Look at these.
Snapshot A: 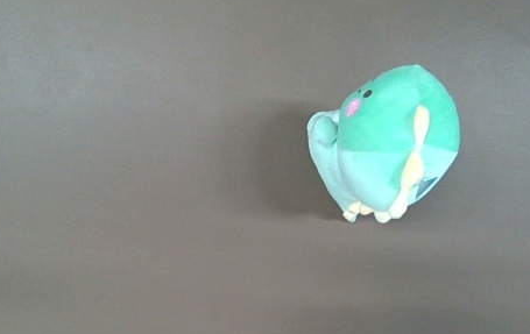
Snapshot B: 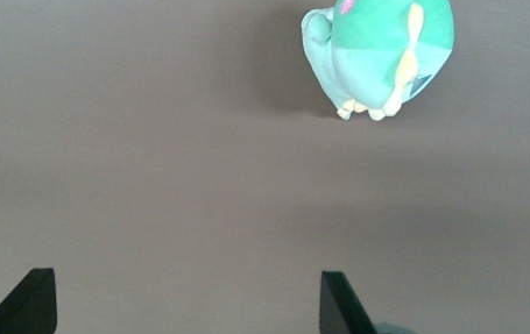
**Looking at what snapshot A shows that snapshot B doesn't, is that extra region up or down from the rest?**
Up

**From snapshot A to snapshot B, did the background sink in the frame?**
No

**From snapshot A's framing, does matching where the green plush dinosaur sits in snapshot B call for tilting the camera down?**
Yes

